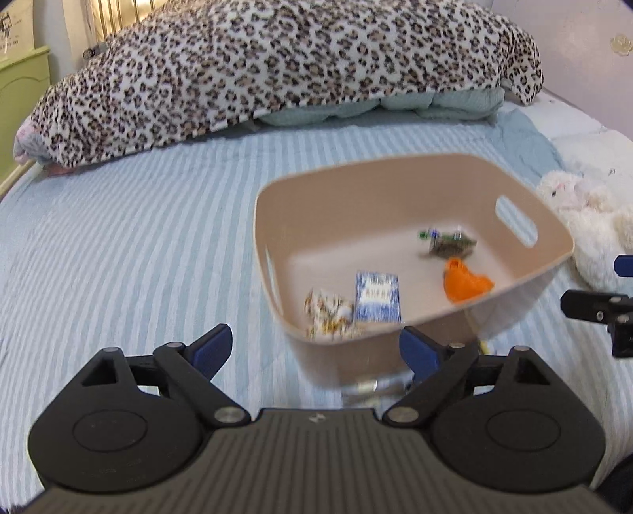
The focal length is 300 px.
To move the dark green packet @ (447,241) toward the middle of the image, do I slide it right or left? left
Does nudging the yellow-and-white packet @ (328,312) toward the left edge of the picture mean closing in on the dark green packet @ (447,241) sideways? no
